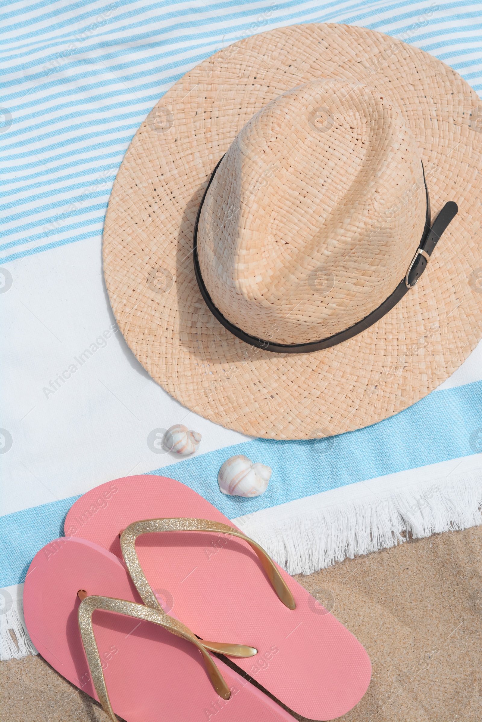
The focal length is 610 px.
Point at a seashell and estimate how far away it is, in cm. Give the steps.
Position in the image: (243, 477)
Edge pixels: (217, 476), (269, 478)
Size in the image = sqrt((269 - 217)^2 + (478 - 476)^2) = 52 px
True size: about 4.3 cm
Depth = focal length * true size / size in the image = 610 * 4.3 / 52 = 50.4 cm
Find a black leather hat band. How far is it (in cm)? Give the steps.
Position in the image: (372, 316)
Edge pixels: (218, 318), (455, 214)
Size in the image = sqrt((455 - 218)^2 + (318 - 214)^2) = 259 px
True size: about 18.7 cm
Depth = focal length * true size / size in the image = 610 * 18.7 / 259 = 44.0 cm
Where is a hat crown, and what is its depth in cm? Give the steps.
Position in the image: (313, 213)
Edge pixels: (254, 334), (371, 89)
Size in the image = sqrt((371 - 254)^2 + (334 - 89)^2) = 272 px
True size: about 17.7 cm
Depth = focal length * true size / size in the image = 610 * 17.7 / 272 = 39.7 cm
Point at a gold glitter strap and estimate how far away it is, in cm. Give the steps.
Position in the image: (191, 527)
Edge pixels: (120, 541), (278, 572)
Size in the image = sqrt((278 - 120)^2 + (572 - 541)^2) = 161 px
True size: about 12.3 cm
Depth = focal length * true size / size in the image = 610 * 12.3 / 161 = 46.6 cm
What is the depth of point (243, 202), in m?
0.386
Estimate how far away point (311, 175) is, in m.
0.402
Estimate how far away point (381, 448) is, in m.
0.522
